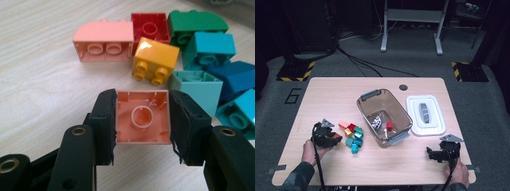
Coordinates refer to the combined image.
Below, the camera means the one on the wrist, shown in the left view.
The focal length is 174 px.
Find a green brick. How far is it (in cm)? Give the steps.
Position in the image: (196, 22)
Edge pixels: (170, 33), (216, 14)
Size in the image = √((216 − 170)² + (33 − 14)²) = 50 px
Actual size ≈ 4.4 cm
Distance from the camera = focal length × actual size ÷ size in the image = 174 × 4.4 ÷ 50 = 15.3 cm
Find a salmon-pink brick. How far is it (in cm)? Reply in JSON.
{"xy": [142, 117], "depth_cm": 10.8}
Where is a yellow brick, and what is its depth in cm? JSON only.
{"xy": [155, 60], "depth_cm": 13.1}
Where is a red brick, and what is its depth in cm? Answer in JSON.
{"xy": [150, 25], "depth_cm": 15.4}
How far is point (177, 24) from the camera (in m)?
0.143
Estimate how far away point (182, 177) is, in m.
0.133
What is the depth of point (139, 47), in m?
0.135
